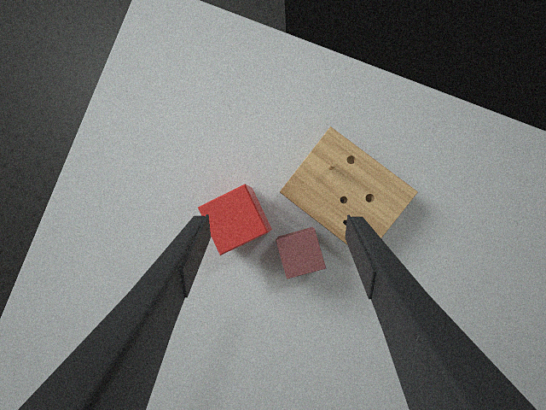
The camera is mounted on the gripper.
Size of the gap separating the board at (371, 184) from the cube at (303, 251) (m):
0.006
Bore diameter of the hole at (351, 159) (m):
0.007
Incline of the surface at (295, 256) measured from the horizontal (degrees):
0
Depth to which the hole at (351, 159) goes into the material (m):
0.006
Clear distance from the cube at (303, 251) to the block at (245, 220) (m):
0.008
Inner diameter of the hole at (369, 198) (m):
0.007
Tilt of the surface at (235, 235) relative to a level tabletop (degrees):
0
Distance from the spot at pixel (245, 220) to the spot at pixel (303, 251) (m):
0.052
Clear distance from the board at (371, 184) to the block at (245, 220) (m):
0.021
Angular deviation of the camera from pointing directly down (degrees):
4
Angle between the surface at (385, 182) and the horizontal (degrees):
0
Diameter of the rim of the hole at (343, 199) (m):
0.006
